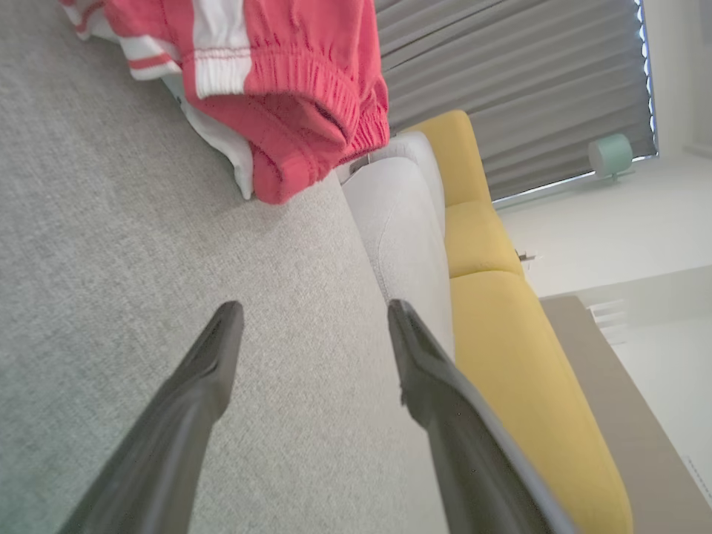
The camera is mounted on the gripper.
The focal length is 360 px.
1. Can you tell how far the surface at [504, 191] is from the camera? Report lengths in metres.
3.65 m
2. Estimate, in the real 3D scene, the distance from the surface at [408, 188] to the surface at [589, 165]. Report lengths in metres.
3.09 m
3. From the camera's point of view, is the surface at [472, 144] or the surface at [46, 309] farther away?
the surface at [472, 144]
